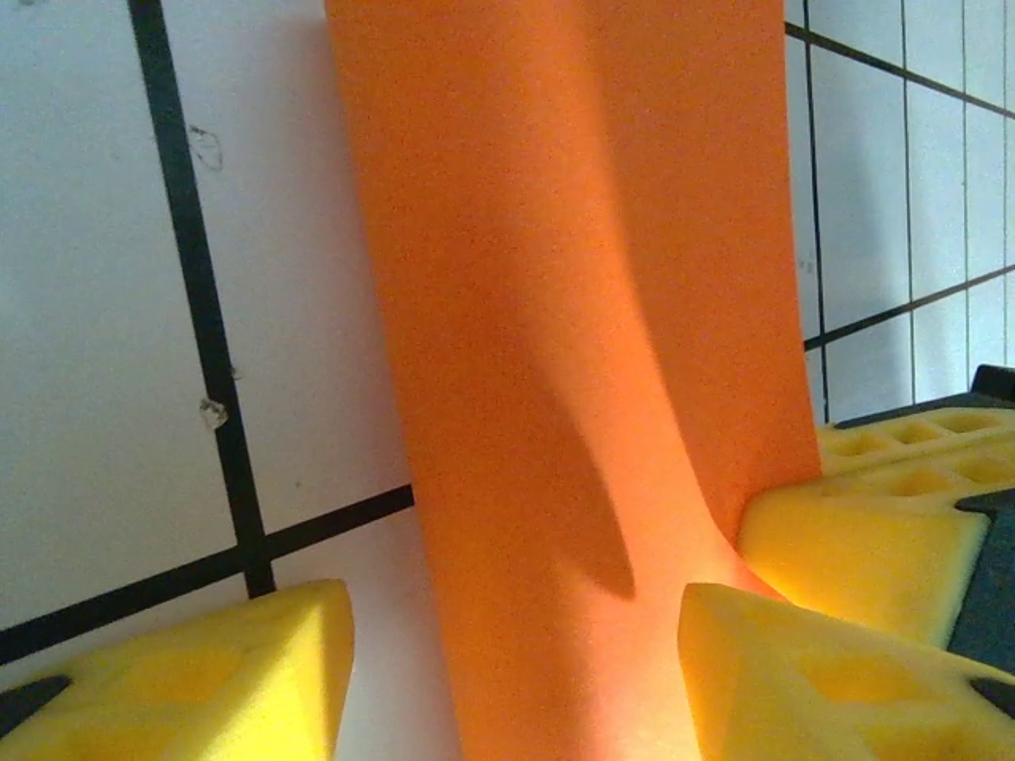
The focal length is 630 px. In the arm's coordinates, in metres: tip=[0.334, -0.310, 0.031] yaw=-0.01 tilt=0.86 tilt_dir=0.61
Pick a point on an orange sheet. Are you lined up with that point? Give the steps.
Orange sheet: at (516, 252)
Where the gripper would land if lowered vertically: (514, 612)
Error right in the image ~ -0.010 m
Error up in the image ~ 0.051 m
Image right, in the arm's axes = (cos(yaw), sin(yaw)) = (cos(-0.01), sin(-0.01)) = (1.000, -0.010)
Image up, in the arm's axes = (-sin(yaw), cos(yaw)) = (0.010, 1.000)
Move = error right * image right + error up * image up = -0.010 * (1.000, -0.010) + 0.051 * (0.010, 1.000) = (-0.009, 0.051) m
New position = tip + move = (0.334, -0.310) + (-0.009, 0.051) = (0.325, -0.259) m
Distance to move = sqrt((-0.009)**2 + 0.051**2) = 0.052 m
Lined up (within 0.02 m)? 0.052 >= 0.02, so no
